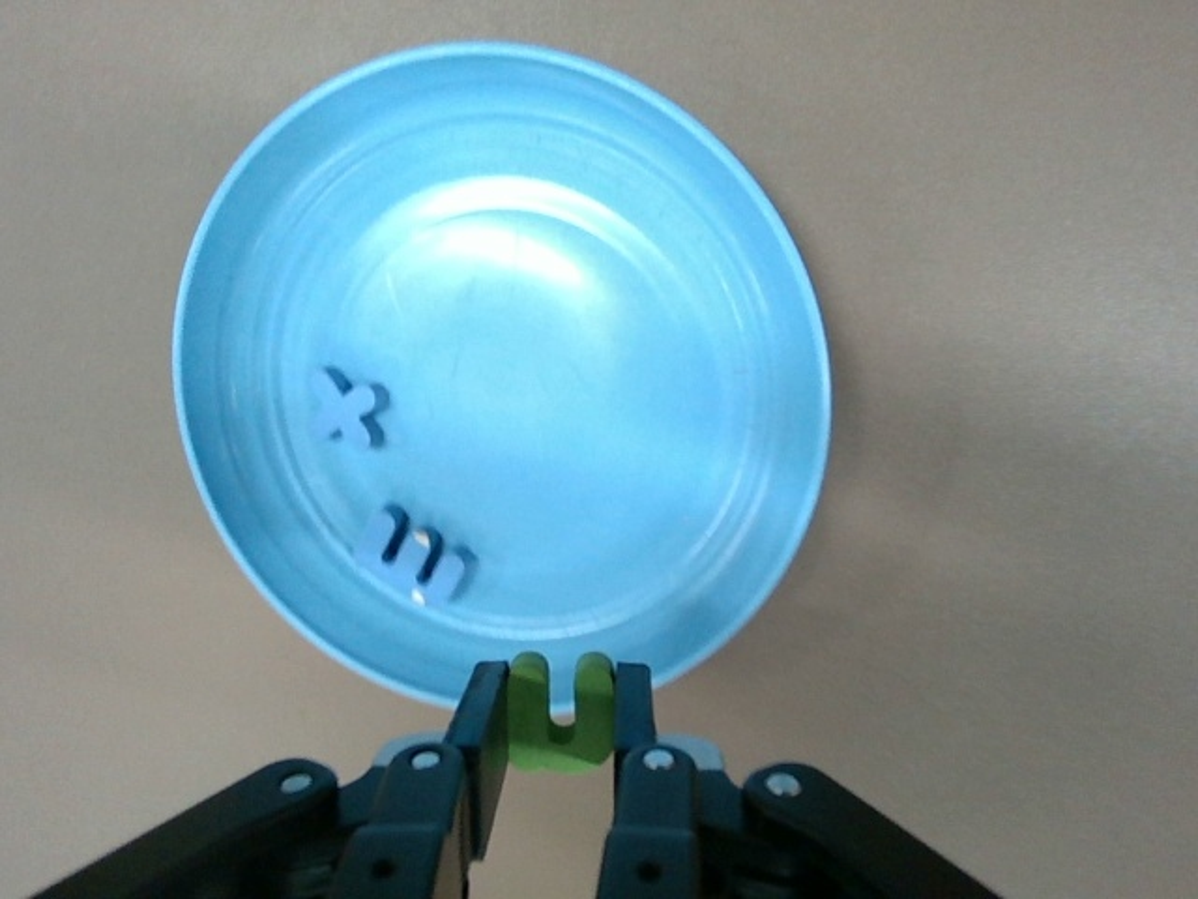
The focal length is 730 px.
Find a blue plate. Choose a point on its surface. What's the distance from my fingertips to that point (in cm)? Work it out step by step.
Where the fingertips would meet: at (559, 732), depth ≈ 16.4 cm
Blue plate: at (500, 354), depth ≈ 23.1 cm
Forward = object depth − fingertip depth = 23.1 − 16.4 = 6.7 cm
Right of the fingertips ≈ -2.3 cm
Down from the fingertips ≈ -9.5 cm
Total distance = √(forward² + right² + down²) = √(6.7² + (-2.3)² + (-9.5)²) = 11.9 cm
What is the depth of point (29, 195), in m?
0.245
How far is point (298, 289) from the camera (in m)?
0.232
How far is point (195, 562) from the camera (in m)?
0.273
